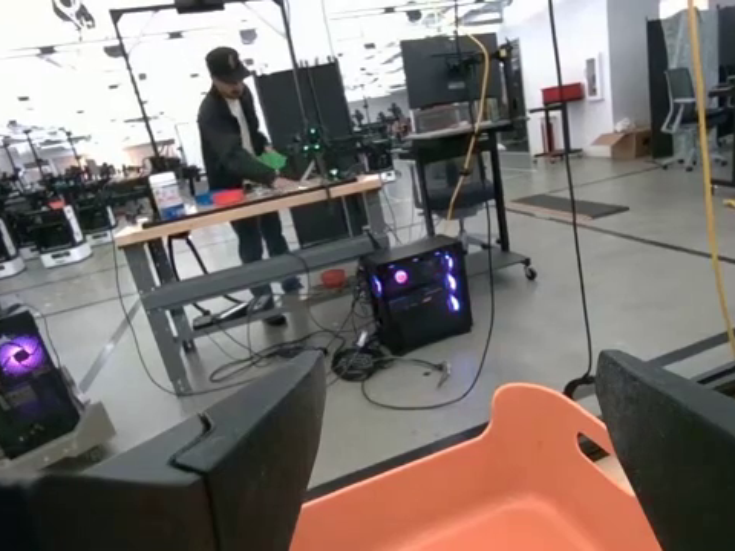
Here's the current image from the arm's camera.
offset to the orange bin at (x=493, y=498), gripper frame: 4.0cm right; 18.0cm down; 15.0cm forward
